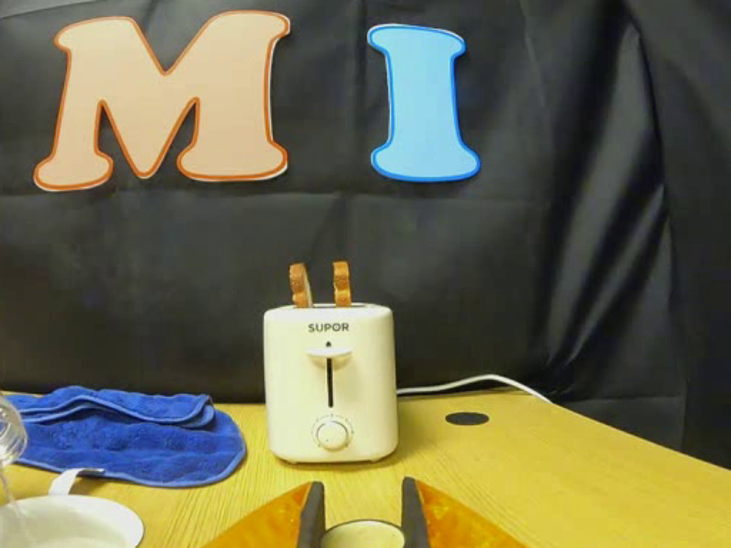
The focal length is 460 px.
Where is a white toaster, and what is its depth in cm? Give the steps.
Pixel: (327, 344)
Edges: (264, 386), (394, 381)
Size in pixels = √((394 − 264)² + (386 − 381)²) = 130 px
True size ≈ 12.8 cm
Distance from the camera = focal length × true size ÷ size in pixels = 460 × 12.8 ÷ 130 = 45.3 cm
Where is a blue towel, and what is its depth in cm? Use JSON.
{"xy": [156, 440], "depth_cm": 42.6}
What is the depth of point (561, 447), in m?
0.437
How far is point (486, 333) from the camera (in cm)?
68.3
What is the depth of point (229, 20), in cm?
57.7
